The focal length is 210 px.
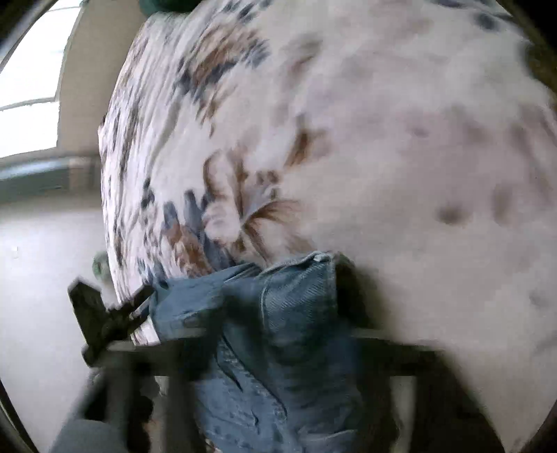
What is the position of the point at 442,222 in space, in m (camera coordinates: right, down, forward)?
(0.074, -0.007, 0.074)

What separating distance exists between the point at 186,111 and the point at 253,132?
0.140 metres

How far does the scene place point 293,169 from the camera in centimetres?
12.7

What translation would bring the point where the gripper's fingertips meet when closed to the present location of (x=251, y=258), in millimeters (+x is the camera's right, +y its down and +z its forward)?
(-21, -22, 33)

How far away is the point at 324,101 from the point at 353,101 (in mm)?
18

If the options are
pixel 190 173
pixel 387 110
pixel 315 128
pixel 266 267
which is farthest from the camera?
pixel 190 173

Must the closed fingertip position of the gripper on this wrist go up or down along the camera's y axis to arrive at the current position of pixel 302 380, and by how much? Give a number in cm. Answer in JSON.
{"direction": "down", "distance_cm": 5.8}

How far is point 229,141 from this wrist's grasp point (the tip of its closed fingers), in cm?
13.1

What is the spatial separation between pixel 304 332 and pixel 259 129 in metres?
0.140

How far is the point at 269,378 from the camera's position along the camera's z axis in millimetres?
133

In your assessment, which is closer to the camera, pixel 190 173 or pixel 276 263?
pixel 276 263

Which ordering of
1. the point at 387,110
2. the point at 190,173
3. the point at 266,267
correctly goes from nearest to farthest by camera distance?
1. the point at 387,110
2. the point at 266,267
3. the point at 190,173

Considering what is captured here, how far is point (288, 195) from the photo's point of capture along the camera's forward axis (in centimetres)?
13.2

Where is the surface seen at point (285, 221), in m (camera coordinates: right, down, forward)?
(0.005, -0.011, 0.135)

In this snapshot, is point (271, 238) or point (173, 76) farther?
point (173, 76)

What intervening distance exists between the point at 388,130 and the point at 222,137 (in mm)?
140

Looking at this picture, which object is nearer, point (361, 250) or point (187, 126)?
point (361, 250)

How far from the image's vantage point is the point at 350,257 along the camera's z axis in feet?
0.357

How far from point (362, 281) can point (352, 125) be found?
83 mm

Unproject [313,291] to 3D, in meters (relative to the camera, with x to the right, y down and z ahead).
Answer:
(0.019, 0.028, 0.111)

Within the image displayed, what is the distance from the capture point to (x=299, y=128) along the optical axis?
120 mm

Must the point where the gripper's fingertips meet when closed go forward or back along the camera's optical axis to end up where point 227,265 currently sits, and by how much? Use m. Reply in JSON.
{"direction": "forward", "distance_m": 0.056}

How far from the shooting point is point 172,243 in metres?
0.261

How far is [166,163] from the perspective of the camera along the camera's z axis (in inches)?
10.24

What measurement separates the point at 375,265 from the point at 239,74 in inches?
7.45

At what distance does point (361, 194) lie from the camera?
0.329ft

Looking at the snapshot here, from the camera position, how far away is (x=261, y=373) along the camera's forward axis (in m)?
0.136
